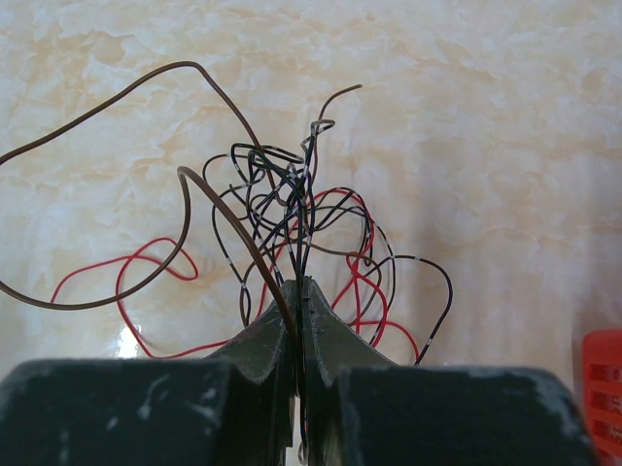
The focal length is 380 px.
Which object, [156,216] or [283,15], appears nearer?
[156,216]

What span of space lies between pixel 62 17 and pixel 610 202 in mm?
429

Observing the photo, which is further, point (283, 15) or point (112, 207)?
point (283, 15)

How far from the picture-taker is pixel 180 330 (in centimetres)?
24.8

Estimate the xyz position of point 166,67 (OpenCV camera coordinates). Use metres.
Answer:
(-0.110, -0.129, 0.288)

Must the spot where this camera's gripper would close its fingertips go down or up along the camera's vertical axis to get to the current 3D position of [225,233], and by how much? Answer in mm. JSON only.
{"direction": "up", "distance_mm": 22}

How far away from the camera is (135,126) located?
27.9cm

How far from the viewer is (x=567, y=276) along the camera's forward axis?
240mm

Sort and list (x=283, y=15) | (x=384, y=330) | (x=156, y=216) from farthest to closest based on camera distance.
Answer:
(x=283, y=15)
(x=156, y=216)
(x=384, y=330)

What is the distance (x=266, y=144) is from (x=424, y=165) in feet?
0.363

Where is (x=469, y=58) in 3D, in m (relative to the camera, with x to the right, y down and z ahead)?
(0.116, -0.129, 0.274)

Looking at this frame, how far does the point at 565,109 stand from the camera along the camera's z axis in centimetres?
26.2

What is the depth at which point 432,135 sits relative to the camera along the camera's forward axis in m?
0.264

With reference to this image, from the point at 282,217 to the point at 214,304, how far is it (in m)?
0.073

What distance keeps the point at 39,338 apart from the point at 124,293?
0.064 meters

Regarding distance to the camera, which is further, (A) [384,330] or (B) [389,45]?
(B) [389,45]

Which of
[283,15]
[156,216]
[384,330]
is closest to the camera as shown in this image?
[384,330]

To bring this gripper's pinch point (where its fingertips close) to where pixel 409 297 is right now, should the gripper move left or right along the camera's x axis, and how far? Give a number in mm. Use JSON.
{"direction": "right", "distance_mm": 67}

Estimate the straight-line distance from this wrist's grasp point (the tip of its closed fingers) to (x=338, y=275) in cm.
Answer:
10.3

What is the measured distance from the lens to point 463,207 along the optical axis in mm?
253

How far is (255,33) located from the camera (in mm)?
289

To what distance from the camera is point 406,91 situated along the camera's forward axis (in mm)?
272

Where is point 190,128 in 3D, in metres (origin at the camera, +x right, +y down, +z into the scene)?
(-0.088, -0.078, 0.276)

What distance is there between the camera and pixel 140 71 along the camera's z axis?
0.946 ft

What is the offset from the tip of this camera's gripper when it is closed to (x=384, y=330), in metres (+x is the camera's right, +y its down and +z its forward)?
(0.050, 0.040, 0.092)

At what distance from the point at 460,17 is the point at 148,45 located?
23.9 cm

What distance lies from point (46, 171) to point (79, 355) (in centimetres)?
13.6
